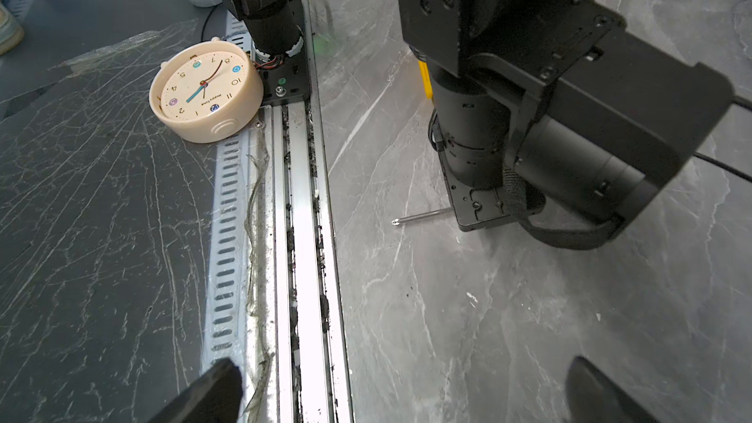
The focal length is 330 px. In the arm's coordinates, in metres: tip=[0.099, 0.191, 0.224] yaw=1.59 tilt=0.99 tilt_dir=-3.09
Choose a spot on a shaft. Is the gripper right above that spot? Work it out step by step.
Shaft: at (420, 216)
Where the gripper would land: (404, 381)
Error right in the picture ≈ 0.021 m
Error up in the picture ≈ 0.145 m
Picture right, in the arm's axes = (cos(yaw), sin(yaw)) = (cos(1.59), sin(1.59)) = (-0.019, 1.000)
Picture up, in the arm's axes = (-sin(yaw), cos(yaw)) = (-1.000, -0.019)
Move = error right · picture right + error up · picture up = 0.021 · (-0.019, 1.000) + 0.145 · (-1.000, -0.019) = (-0.145, 0.018) m
Target = tip + move = (0.099, 0.191) + (-0.145, 0.018) = (-0.046, 0.209) m
Distance to move = √((-0.145)² + 0.018²) = 0.146 m
Lined up (within 0.02 m)? 0.146 ≥ 0.02, so no
